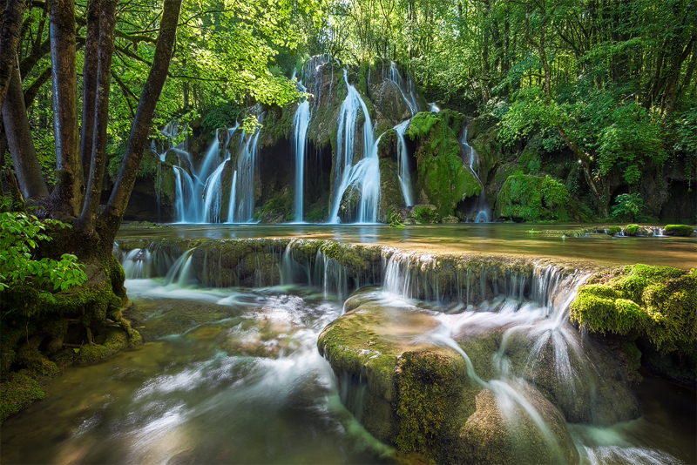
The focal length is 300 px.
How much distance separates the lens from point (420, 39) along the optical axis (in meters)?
25.2

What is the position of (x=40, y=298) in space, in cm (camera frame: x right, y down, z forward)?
(-325, 69, 320)

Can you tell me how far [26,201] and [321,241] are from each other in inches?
180

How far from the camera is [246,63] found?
19.6 feet

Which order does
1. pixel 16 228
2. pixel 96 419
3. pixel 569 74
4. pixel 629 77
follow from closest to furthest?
1. pixel 16 228
2. pixel 96 419
3. pixel 629 77
4. pixel 569 74

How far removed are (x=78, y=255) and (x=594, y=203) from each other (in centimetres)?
1723

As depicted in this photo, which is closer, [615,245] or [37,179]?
[37,179]

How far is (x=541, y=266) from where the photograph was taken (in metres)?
3.79

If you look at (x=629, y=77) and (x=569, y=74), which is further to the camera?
(x=569, y=74)

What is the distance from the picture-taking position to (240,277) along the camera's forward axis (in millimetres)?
7070

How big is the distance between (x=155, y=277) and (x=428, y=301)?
6550mm

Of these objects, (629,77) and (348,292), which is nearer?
(348,292)

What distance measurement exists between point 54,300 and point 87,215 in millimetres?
1372

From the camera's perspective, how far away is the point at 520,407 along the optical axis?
2.52 metres

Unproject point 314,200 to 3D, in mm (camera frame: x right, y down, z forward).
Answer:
(-2291, -2172, 20688)

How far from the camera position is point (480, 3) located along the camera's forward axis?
68.3 feet

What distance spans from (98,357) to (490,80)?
23.3 metres

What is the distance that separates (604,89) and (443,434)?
17.5 m

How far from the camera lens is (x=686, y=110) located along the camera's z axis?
1226cm

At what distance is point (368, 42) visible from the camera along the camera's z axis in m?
26.5

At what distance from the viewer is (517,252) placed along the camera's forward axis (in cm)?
477

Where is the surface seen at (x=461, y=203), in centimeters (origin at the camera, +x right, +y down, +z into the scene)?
(574, -148, 1540)

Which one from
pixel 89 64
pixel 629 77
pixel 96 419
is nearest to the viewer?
pixel 96 419
